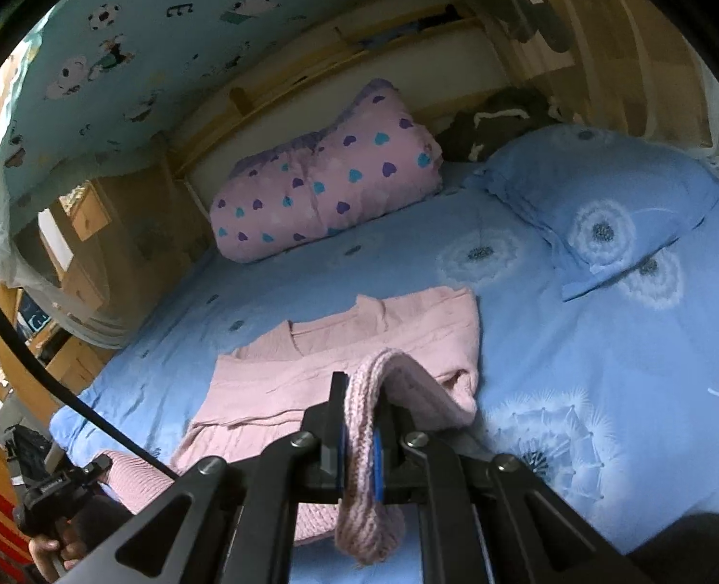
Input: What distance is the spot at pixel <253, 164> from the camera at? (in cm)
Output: Around 105 cm.
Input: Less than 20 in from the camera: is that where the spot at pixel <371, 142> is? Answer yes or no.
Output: No.
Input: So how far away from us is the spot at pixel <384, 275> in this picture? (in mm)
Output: Around 604 mm.
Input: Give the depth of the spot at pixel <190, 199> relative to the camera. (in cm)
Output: Around 158 cm.
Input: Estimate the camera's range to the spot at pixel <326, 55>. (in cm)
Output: Around 107 cm.
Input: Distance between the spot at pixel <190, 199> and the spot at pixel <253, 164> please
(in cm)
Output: Around 84 cm.
